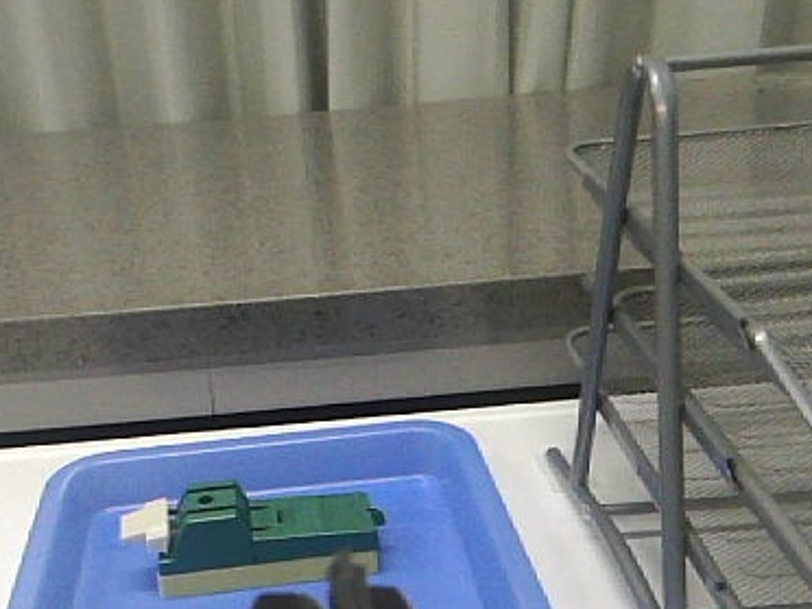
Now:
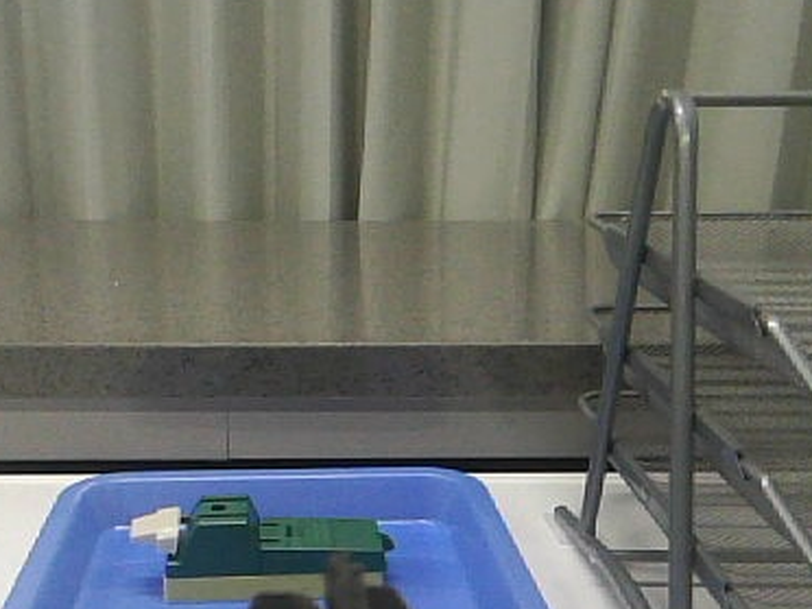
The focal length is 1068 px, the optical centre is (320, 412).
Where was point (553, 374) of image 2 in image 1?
[538, 306]
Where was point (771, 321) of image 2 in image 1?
[758, 335]
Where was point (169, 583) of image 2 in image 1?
[163, 581]
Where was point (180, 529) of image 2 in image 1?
[169, 524]
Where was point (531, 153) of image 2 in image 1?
[506, 23]
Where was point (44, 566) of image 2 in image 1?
[37, 577]
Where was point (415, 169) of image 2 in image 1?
[385, 49]
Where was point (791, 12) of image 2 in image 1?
out of view
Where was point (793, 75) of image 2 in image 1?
out of view
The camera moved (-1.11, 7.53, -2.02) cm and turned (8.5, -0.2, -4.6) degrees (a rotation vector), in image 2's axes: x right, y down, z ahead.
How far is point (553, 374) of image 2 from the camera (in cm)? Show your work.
Same point in image 1: (538, 306)
Lens distortion: small
Without the rotation = (538, 306) rotated by (-8.5, 0.2, 4.6) degrees = (543, 483)
Parallax in y = 483 - 374 = 109 px
Pixels from centre = 483 - 412 = 71 px
Depth = (focal length * move down - pixels from centre * move ahead) / parallax = (1068 * 7.53 - 71 * (-2.02)) / 109 = (8042.04 - (-143.42)) / 109 = 8185.46 / 109 = 75.1 cm
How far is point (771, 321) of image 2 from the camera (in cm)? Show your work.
Same point in image 1: (758, 335)
Lens distortion: small
Without the rotation = (758, 335) rotated by (-8.5, 0.2, 4.6) degrees = (762, 529)
Parallax in y = 529 - 321 = 208 px
Pixels from centre = 529 - 412 = 117 px
Depth = (focal length * move down - pixels from centre * move ahead) / parallax = (1068 * 7.53 - 117 * (-2.02)) / 208 = (8042.04 - (-236.34)) / 208 = 8278.38 / 208 = 39.8 cm
